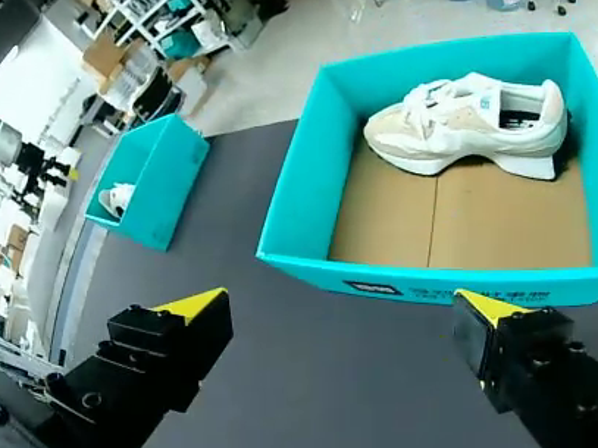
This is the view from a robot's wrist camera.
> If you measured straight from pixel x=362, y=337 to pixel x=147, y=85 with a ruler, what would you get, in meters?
1.739
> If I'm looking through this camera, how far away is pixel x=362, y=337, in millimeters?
373
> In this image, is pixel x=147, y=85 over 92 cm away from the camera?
yes
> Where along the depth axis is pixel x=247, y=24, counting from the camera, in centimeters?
286.5
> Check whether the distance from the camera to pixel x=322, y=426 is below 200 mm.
no
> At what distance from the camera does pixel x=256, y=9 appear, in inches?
115.2
